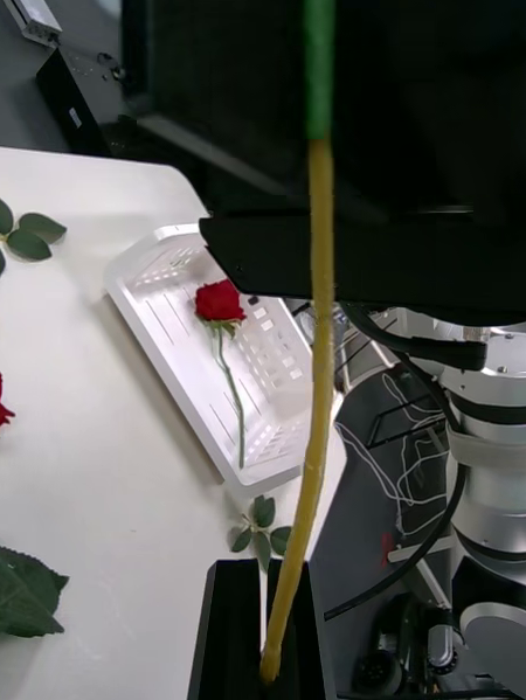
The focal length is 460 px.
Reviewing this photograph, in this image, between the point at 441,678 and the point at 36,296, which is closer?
the point at 36,296

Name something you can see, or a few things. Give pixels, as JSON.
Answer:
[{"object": "stem", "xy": [320, 321]}]

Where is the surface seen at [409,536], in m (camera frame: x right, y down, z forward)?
(0.890, 1.137, 2.777)

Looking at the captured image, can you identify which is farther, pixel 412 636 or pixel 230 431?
pixel 412 636

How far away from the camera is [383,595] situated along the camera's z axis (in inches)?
93.25

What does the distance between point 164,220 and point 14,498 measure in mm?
555

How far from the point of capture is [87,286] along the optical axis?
1.953 feet

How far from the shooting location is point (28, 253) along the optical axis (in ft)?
1.76

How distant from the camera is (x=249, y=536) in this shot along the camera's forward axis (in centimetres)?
62.9

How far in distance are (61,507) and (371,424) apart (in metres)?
3.05

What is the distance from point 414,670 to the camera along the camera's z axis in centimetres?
192.5

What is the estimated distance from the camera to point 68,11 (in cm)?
240.8

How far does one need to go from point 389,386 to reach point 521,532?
12.845 ft

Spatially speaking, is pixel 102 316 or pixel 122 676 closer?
pixel 122 676

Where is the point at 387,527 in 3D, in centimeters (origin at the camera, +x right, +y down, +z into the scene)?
(74.9, 107.0, 275.6)

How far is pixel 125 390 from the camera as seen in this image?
0.57 m

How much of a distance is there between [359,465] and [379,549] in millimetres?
492

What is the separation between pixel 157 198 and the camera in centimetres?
83.9
